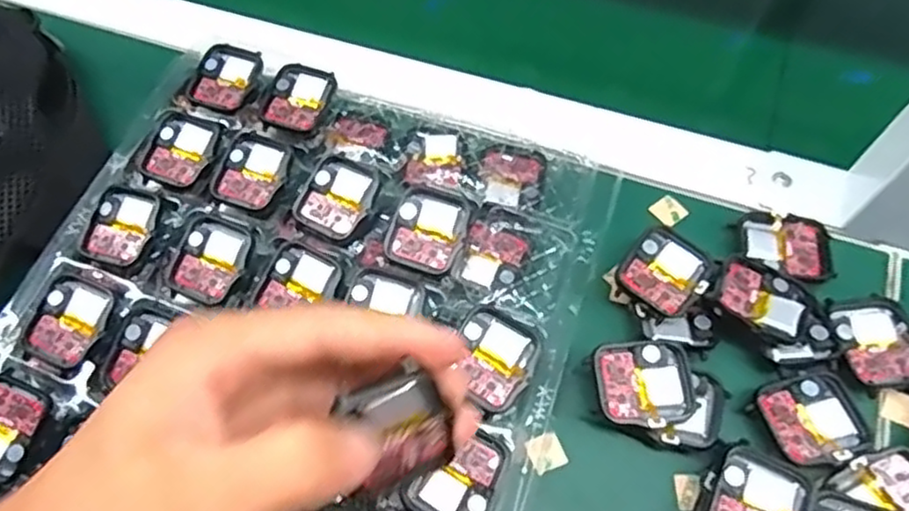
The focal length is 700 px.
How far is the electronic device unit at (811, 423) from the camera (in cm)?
31.3
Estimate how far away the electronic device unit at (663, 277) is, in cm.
34.7
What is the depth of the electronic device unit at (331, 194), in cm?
36.9
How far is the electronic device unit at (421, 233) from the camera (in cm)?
35.7
